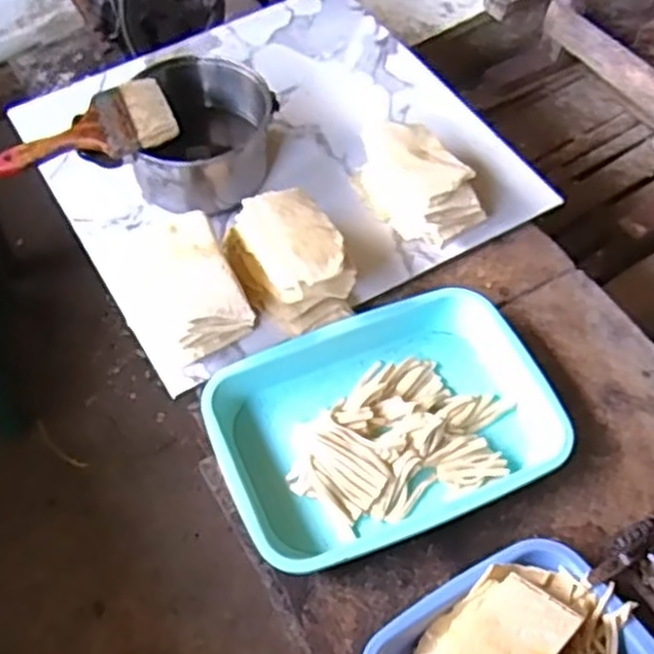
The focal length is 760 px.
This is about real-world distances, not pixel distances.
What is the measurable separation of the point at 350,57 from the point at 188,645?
1083 mm

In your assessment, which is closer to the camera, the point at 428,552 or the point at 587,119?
the point at 428,552

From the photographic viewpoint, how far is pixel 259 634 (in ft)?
4.692

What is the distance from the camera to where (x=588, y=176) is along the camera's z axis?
148.8cm

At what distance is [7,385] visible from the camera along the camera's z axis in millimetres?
1717

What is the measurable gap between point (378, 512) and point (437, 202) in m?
0.336

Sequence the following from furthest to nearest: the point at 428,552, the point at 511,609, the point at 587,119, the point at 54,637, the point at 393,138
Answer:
the point at 587,119 → the point at 54,637 → the point at 393,138 → the point at 428,552 → the point at 511,609

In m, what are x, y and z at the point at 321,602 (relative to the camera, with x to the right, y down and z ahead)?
(-0.005, 0.246, 0.652)

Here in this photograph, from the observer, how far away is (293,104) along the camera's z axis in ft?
3.307

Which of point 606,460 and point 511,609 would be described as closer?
point 511,609

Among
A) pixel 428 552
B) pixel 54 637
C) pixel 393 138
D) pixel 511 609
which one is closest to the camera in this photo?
pixel 511 609

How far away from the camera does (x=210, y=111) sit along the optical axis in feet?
3.056

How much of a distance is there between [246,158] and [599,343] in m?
0.433

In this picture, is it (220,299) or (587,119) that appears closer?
(220,299)

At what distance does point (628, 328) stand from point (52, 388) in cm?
131.1

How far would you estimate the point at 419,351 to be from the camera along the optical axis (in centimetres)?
80.7

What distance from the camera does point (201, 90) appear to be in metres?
0.915

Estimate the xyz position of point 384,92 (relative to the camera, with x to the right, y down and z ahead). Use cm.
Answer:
(7.2, -29.2, 102.2)

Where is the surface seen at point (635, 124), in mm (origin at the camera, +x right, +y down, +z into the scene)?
(603, -388, 1592)

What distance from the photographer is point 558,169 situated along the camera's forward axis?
150.6cm

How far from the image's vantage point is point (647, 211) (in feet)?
4.534

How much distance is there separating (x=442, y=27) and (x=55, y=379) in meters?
1.090

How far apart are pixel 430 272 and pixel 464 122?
0.731 feet
